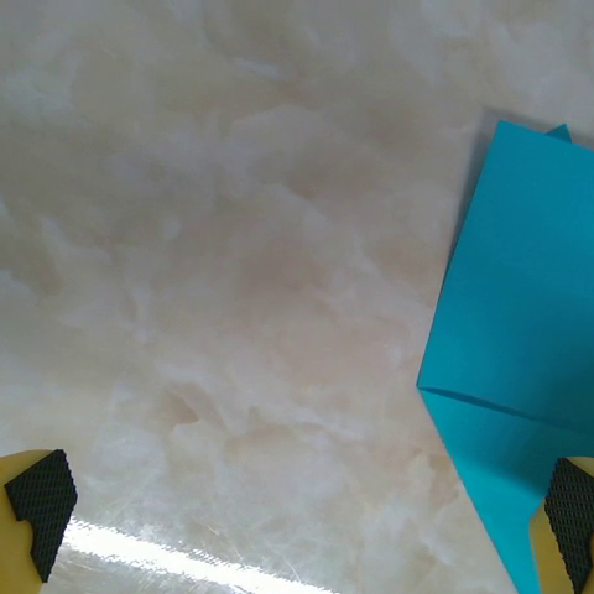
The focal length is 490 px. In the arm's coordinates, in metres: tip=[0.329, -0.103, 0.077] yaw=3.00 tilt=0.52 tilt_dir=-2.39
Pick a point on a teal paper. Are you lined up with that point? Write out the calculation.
Teal paper: pixel (571, 265)
Spot straight below the gripper: (241, 397)
Offset right in the image ≈ 0.127 m
Offset up in the image ≈ 0.042 m
Image right, in the arm's axes = (cos(yaw), sin(yaw)) = (cos(3.00), sin(3.00)) = (-0.990, 0.141)
Image up, in the arm's axes = (-sin(yaw), cos(yaw)) = (-0.141, -0.990)
Move = offset right * image right + offset up * image up = 0.127 * (-0.990, 0.141) + 0.042 * (-0.141, -0.990) = (-0.132, -0.024) m
Goal = tip + move = (0.329, -0.103) + (-0.132, -0.024) = (0.197, -0.127) m
Distance to move = sqrt((-0.132)^2 + (-0.024)^2) = 0.134 m
Lined up (within 0.02 m)? 0.134 >= 0.02, so no
